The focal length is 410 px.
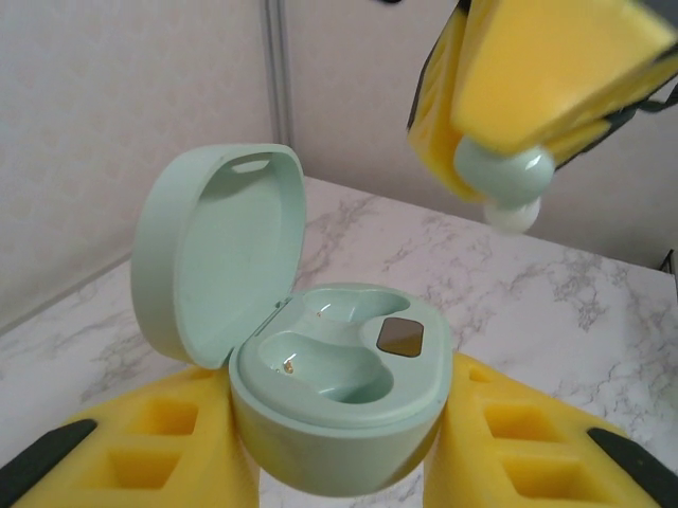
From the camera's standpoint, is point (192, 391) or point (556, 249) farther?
point (556, 249)

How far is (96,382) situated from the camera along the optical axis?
43.9cm

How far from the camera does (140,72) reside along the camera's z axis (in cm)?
58.2

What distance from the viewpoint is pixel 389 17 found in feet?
2.21

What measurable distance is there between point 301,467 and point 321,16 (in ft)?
2.65

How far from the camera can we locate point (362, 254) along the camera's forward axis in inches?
24.59

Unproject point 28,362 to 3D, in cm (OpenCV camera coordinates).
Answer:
(-34.8, 12.3, 46.1)

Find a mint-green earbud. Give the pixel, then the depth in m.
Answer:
[499, 170], 0.085 m

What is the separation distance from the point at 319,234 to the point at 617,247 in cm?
48.8

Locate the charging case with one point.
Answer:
[338, 393]

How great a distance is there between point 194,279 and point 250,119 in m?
0.80

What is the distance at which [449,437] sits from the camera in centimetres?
6.2

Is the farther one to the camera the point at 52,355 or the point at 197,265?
the point at 52,355

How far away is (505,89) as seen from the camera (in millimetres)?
80

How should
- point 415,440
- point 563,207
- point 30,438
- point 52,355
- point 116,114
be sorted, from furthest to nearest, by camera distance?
point 563,207 → point 116,114 → point 52,355 → point 30,438 → point 415,440

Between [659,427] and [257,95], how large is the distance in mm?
784

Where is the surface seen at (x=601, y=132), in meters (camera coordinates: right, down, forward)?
(0.075, -0.034, 0.116)

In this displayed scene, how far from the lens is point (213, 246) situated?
0.08 meters

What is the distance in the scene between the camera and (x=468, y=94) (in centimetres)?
8.2
